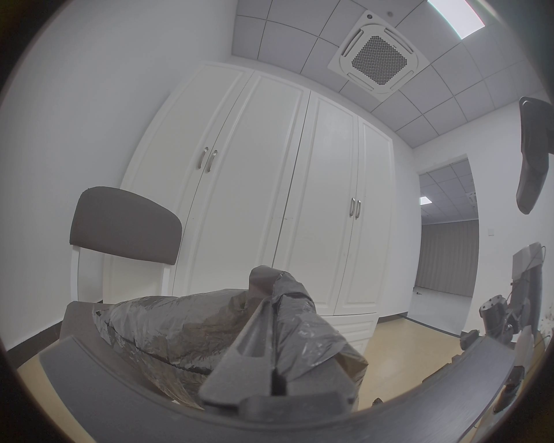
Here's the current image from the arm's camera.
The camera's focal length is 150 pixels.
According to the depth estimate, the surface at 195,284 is 552 mm from the camera.
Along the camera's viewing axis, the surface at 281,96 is 728 mm out.
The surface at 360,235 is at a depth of 781 mm.
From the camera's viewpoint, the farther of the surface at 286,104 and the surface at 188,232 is the surface at 286,104.
